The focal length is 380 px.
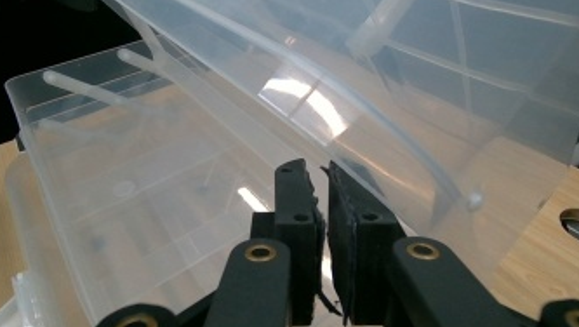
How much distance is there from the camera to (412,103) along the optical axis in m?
0.106

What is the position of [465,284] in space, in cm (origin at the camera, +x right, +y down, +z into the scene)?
(2.9, 2.0, 6.2)

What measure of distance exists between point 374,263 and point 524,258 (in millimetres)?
341

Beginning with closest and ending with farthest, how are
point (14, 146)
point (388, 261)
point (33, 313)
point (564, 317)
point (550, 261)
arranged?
point (564, 317) < point (388, 261) < point (33, 313) < point (550, 261) < point (14, 146)

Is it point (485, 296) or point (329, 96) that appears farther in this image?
point (329, 96)

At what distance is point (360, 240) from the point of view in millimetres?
78

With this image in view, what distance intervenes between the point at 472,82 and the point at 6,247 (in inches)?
17.35

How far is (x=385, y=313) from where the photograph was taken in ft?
0.263

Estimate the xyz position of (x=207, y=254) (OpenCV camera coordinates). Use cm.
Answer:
(-7.0, 7.8, 32.2)

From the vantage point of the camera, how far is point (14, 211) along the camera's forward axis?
0.275 m

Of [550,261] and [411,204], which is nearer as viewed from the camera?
[411,204]

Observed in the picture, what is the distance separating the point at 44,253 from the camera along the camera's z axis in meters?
0.260

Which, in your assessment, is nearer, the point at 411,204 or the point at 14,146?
the point at 411,204

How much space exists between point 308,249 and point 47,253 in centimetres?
26.3

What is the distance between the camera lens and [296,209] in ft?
0.276

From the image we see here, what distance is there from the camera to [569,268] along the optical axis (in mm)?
338

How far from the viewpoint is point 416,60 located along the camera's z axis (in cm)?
10.7

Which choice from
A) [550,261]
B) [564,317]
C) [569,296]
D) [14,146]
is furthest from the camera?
[14,146]

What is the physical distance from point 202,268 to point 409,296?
27.3cm

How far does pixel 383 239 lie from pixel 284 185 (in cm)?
2.9

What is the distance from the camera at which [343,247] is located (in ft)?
0.281

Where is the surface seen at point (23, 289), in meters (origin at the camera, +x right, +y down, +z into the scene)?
(-0.159, 0.076, 0.222)
